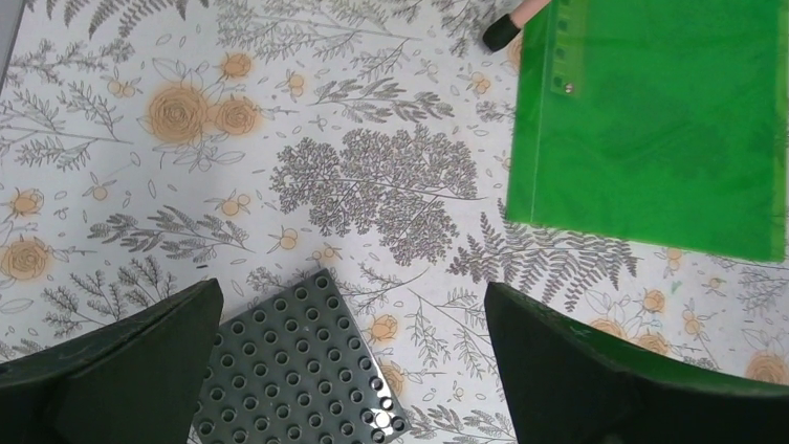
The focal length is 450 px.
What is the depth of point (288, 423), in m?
0.303
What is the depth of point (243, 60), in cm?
33.3
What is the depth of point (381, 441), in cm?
30.8
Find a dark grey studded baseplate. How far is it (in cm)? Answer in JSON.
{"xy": [299, 411], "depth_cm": 30.5}
